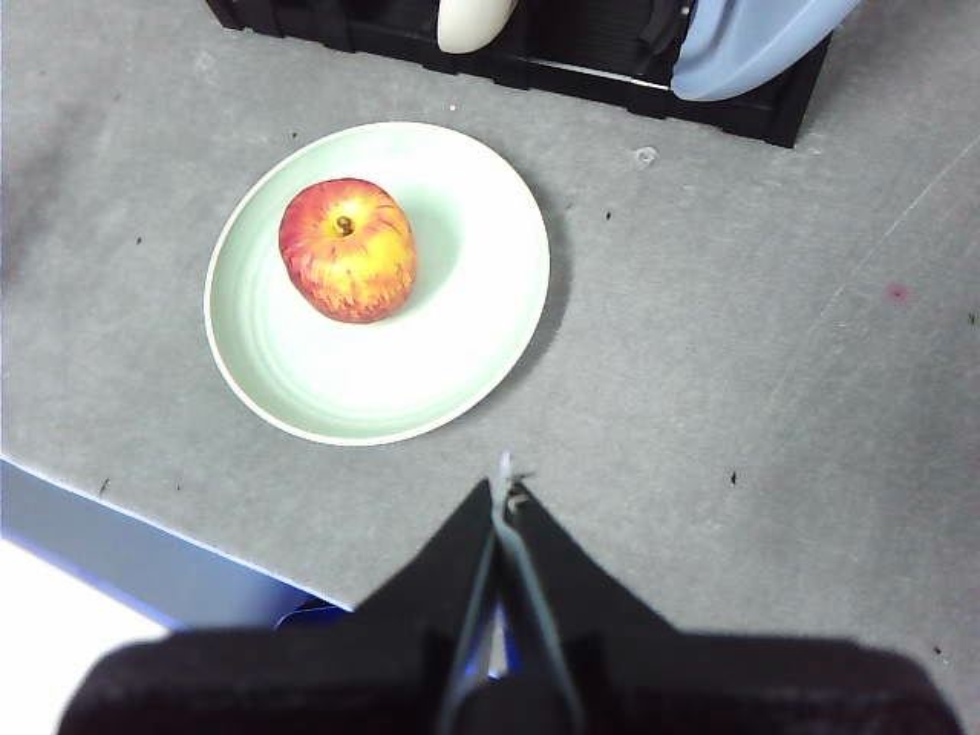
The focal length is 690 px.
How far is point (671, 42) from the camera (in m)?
0.418
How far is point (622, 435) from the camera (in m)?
0.362
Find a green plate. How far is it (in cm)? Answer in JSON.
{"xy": [331, 382], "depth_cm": 38.9}
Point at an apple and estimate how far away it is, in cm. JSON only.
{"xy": [345, 233], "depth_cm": 35.8}
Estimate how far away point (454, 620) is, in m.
0.081
